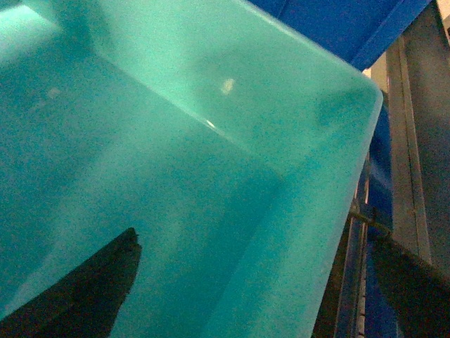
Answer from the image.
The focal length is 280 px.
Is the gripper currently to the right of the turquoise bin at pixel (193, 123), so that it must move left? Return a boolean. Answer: true
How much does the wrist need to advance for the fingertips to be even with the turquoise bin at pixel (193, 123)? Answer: Estimated 14.1cm.
